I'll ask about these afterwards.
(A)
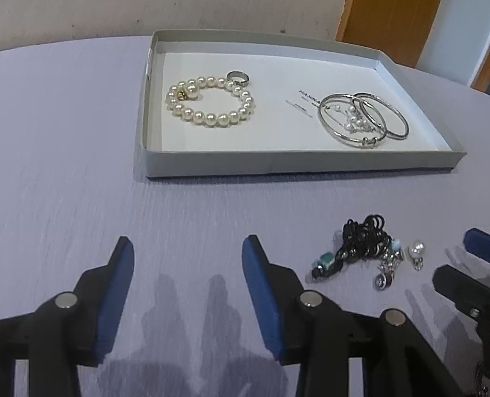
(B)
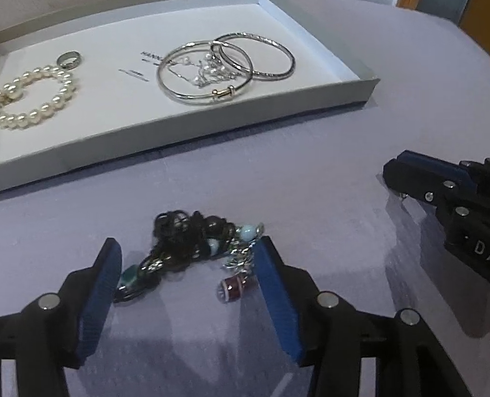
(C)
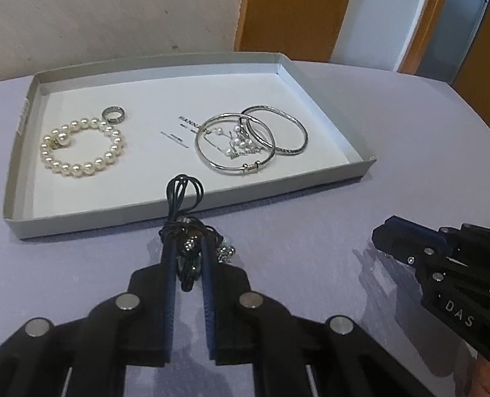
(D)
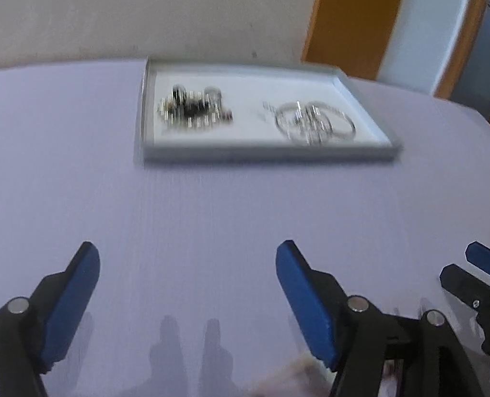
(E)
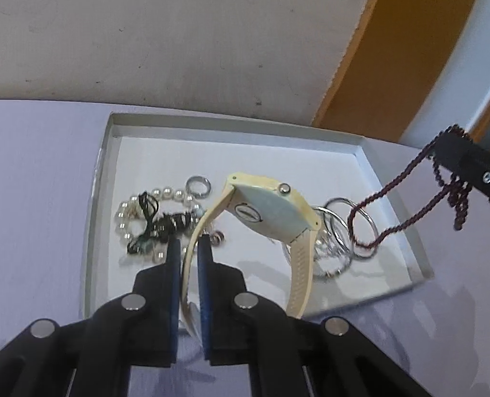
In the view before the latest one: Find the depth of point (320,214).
10.6 inches
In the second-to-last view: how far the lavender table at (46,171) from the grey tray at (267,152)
8.6 inches
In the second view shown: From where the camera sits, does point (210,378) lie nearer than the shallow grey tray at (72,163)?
yes
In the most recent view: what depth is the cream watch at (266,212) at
5.4 inches
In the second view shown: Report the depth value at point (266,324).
5.0 inches
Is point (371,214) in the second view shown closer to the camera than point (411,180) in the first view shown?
yes
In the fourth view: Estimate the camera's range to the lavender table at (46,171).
9.3 inches
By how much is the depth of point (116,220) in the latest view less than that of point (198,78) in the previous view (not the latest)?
6.8 inches
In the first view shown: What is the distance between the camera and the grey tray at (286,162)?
7.6 inches
